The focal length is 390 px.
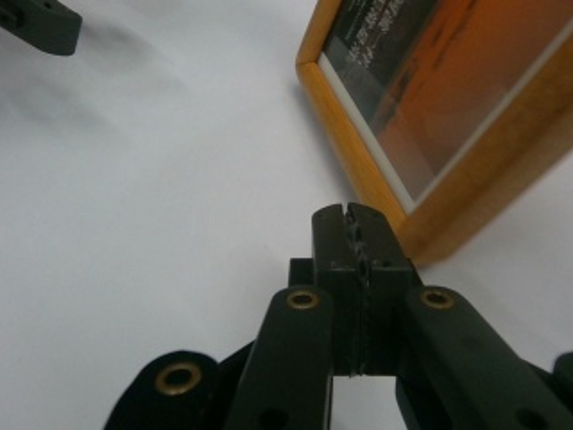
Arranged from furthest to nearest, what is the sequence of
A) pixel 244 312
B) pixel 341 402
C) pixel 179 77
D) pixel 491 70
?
pixel 179 77 > pixel 244 312 > pixel 341 402 > pixel 491 70

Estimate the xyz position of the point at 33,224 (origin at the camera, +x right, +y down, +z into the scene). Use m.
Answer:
(-0.107, 0.004, 0.172)

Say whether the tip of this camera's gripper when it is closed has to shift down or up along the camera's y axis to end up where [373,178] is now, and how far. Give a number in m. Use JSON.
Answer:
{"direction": "up", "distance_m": 0.022}

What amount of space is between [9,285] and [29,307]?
0.047ft

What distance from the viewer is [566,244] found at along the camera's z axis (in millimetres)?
139

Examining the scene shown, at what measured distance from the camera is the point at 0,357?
0.463 feet

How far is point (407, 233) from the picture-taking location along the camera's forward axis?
0.127 m

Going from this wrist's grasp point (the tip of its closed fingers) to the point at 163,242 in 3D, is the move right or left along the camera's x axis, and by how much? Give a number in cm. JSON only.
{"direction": "left", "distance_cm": 6.6}

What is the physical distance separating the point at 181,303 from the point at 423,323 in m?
0.104

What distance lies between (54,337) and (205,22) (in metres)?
0.194

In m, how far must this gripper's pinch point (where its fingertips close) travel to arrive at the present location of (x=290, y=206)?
0.056

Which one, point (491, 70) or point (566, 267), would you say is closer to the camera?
point (491, 70)

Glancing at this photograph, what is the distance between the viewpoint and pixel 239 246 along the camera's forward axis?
157 millimetres

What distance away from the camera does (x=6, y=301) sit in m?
0.153

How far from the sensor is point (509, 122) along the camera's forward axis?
9.1 centimetres

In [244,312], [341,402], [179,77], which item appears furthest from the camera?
[179,77]

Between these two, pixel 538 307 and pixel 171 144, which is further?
pixel 171 144

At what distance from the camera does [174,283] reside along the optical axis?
0.151 metres

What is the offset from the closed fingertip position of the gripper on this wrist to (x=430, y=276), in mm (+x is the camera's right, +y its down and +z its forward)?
(36, 14, 26)

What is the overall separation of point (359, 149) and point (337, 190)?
24mm

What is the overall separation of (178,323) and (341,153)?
8.9 centimetres

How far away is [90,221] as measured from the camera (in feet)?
0.559

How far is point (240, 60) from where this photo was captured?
0.726ft

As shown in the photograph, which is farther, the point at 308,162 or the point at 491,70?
the point at 308,162

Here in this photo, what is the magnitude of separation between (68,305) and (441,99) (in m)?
0.150

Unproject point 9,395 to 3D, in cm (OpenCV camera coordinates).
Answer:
(-9.1, 6.0, 13.4)

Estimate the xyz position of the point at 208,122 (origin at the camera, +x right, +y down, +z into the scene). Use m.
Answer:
(-0.038, -0.046, 0.197)
